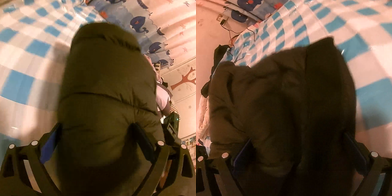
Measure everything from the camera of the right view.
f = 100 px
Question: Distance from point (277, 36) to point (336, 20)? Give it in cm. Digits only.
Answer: 33.0

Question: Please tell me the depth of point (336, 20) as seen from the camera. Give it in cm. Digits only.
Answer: 19.8

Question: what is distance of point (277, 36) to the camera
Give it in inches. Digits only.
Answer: 17.6

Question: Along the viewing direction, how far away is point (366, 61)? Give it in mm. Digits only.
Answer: 121

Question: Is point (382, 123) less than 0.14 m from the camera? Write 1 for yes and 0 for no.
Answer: 1

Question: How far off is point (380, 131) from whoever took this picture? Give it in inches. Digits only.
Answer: 3.2

